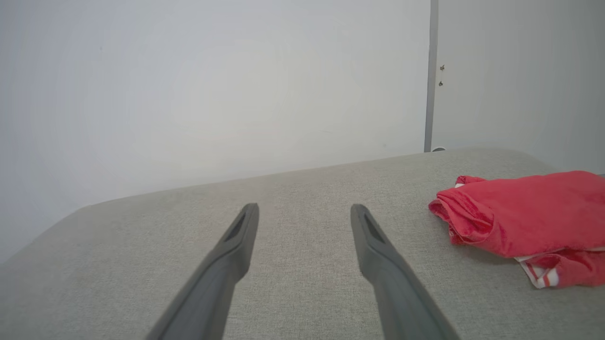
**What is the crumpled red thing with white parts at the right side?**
A piece of cloth, possibly a garment

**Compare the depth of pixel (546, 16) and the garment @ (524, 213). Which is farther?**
Pixel (546, 16).

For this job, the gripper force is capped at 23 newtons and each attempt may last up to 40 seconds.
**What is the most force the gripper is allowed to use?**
The gripper may use at most 23 newtons.

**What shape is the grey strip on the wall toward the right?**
It is a long, narrow, straight vertical band.

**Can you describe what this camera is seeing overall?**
The view shows a mostly empty grey surface in front of a plain, pale wall. A crumpled red cloth with some white on it lies at the right edge, and two dark gripper fingers reach in from the bottom.

